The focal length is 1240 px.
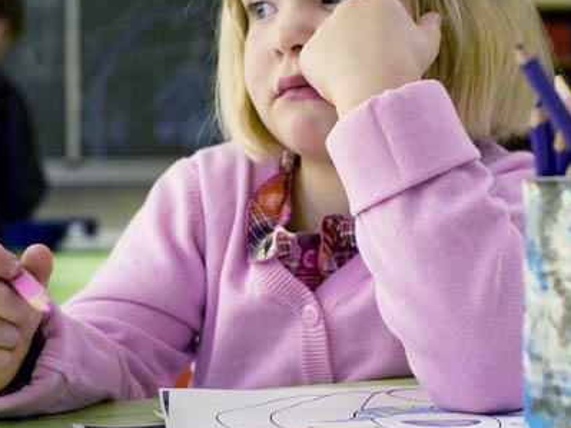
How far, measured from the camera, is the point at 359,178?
73cm

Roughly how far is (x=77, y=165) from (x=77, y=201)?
16 centimetres

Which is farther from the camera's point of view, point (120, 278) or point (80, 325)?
point (120, 278)

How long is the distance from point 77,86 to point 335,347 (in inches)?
135

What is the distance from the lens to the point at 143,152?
4301mm

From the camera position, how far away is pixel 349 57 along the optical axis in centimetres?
78

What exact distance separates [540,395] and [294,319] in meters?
0.51

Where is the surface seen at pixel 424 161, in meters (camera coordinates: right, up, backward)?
(0.08, 0.03, -0.72)

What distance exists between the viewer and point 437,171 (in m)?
0.72

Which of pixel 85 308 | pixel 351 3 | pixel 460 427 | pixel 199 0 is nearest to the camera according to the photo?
pixel 460 427

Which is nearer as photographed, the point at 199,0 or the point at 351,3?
the point at 351,3

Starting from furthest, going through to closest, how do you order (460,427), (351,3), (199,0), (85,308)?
(199,0) → (85,308) → (351,3) → (460,427)

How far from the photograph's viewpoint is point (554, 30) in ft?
14.8

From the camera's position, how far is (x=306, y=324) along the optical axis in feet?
3.29

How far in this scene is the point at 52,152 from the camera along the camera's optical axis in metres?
4.29

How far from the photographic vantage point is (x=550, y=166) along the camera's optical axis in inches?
21.0

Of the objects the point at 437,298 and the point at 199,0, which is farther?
the point at 199,0

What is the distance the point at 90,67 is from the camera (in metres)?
4.30

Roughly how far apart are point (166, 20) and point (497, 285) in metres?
3.70

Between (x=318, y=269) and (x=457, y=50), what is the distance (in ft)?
0.73

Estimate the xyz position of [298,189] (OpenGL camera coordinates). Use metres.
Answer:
(0.01, 0.02, -1.10)

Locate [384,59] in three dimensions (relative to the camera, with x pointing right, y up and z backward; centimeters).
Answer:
(6, 10, -78)

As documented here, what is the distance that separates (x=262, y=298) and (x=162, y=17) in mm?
3409
